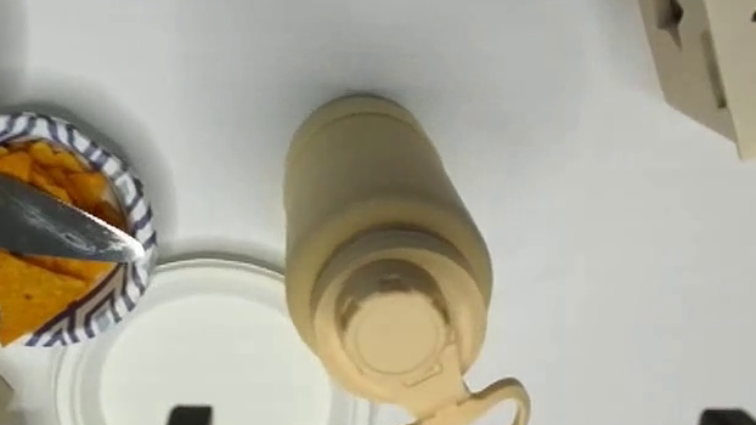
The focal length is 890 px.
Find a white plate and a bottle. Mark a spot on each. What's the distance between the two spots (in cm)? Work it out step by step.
White plate: at (206, 347), depth ~ 61.5 cm
Bottle: at (389, 277), depth ~ 32.8 cm
Difference in the image plane ~ 9.6 cm
Depth difference = 61.5 - 32.8 = 28.7 cm
Total distance = sqrt(difference in the image plane**2 + depth difference**2) = sqrt(9.6**2 + 28.7**2) = 30.3 cm
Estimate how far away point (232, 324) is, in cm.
60.6
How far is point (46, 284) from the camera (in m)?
0.567
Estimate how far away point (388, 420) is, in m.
0.645
